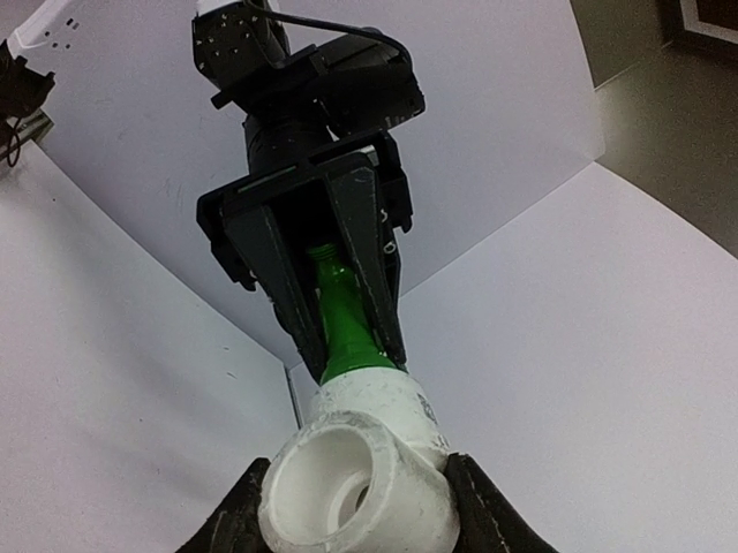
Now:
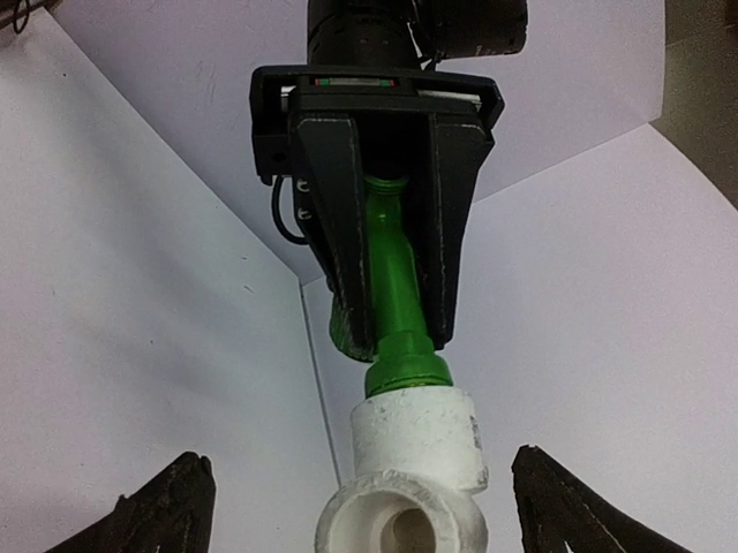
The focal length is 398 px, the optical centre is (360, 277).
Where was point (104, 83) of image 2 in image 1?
[89, 204]
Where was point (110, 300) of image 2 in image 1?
[104, 387]
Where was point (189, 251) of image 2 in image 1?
[173, 346]
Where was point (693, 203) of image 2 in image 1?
[646, 228]
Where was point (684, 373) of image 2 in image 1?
[656, 395]
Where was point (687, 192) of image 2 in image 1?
[639, 220]
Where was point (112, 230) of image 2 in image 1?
[103, 331]
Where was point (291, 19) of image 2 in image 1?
[238, 133]
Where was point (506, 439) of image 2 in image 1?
hidden
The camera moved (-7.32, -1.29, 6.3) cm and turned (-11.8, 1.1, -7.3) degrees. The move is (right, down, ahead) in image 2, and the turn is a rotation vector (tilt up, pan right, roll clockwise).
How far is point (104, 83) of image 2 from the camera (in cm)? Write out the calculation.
In image 1: (89, 204)
Lens distortion: too large to triangulate
Estimated depth ≈ 42.5 cm
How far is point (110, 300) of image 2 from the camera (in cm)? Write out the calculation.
In image 1: (104, 387)
Lens distortion: too large to triangulate
Estimated depth ≈ 32.3 cm
